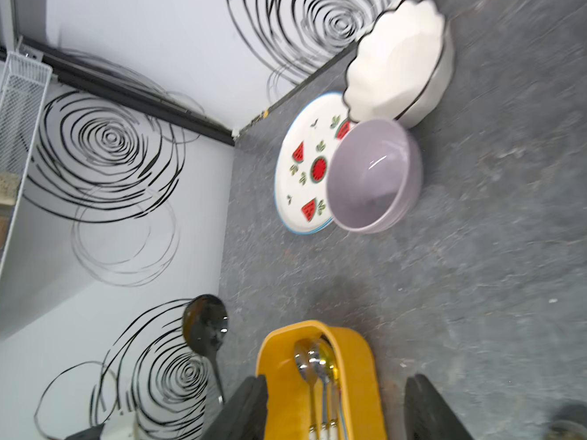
What's the along-axis gap between the gripper tips and the beige-handled spoon seen at [303, 348]? Answer: 0.223 m
Does the beige-handled spoon seen at [303, 348] lie left or right of the jaws? Answer: left
